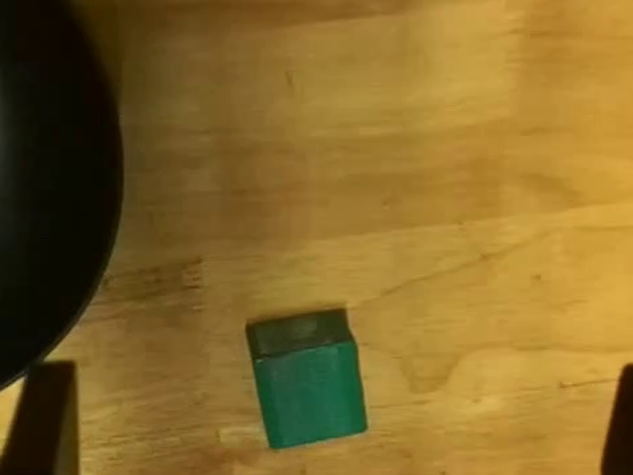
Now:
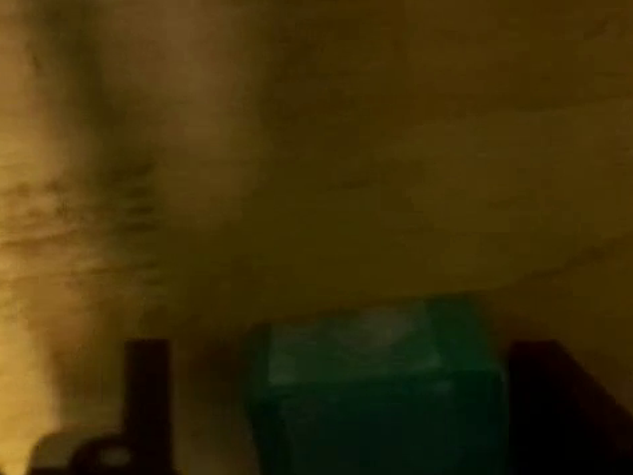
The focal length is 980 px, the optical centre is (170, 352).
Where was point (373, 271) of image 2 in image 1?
[297, 302]
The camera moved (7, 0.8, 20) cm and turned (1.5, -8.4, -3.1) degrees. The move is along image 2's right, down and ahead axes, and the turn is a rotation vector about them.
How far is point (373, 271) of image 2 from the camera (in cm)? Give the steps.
Same point in image 1: (297, 302)
Lens distortion: small
Without the rotation = (297, 302) rotated by (-1.5, 8.4, 3.1) degrees = (449, 338)
Disparity in x = 449 − 373 = 76 px
Pixels from centre = 449 − 170 = 279 px
Depth = (focal length × move right − pixels from centre × move ahead) ÷ disparity = (980 × 7 − 279 × 20) ÷ 76 = (6860 − 5580) ÷ 76 = 1280 ÷ 76 = 16.8 cm
